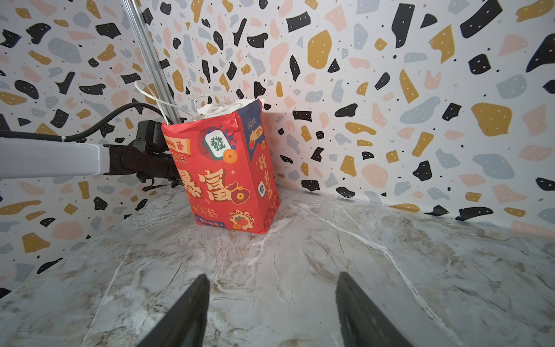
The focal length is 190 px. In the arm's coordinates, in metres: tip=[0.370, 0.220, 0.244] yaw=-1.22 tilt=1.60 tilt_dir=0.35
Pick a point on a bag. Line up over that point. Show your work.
Bag: pixel (222, 177)
Going straight down, the gripper lands: below the image
Offset right in the image ≈ -0.111 m
Offset up in the image ≈ 0.287 m
Image right, in the arm's axes = (cos(yaw), sin(yaw)) = (cos(-1.22), sin(-1.22)) = (0.344, -0.939)
Image up, in the arm's axes = (-sin(yaw), cos(yaw)) = (0.939, 0.344)
Move = offset right × image right + offset up × image up = -0.111 × (0.344, -0.939) + 0.287 × (0.939, 0.344) = (0.231, 0.203) m
New position = tip + move = (0.370, 0.220) + (0.231, 0.203) = (0.601, 0.423) m
Length of the move = √(0.231² + 0.203²) = 0.308 m
Already lined up (within 0.02 m)? 0.308 ≥ 0.02, so no
